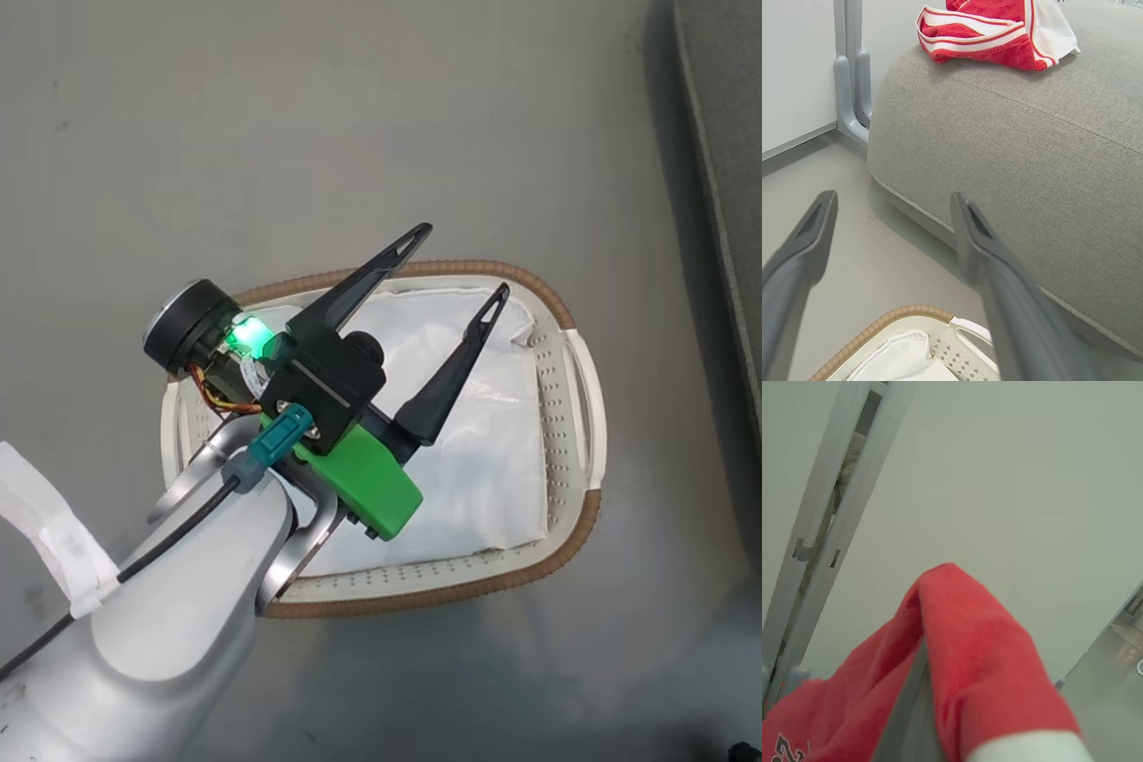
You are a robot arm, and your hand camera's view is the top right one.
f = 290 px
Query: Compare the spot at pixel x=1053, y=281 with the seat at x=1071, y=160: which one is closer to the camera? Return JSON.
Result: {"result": "seat at x=1071, y=160"}
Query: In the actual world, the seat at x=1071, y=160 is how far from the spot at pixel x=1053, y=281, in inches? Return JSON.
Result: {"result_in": 6.4}
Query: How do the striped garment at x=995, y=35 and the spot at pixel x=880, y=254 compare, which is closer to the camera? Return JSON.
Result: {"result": "striped garment at x=995, y=35"}
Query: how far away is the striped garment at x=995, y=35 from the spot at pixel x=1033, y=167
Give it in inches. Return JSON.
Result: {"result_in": 6.5}
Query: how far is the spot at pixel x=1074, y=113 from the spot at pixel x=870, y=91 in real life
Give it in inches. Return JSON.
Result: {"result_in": 22.3}
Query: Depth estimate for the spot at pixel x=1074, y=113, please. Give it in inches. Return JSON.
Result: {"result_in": 13.8}
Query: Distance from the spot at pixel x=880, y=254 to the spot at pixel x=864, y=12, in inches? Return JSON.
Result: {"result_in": 21.4}
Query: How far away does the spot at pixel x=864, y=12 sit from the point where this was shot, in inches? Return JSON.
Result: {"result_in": 24.9}
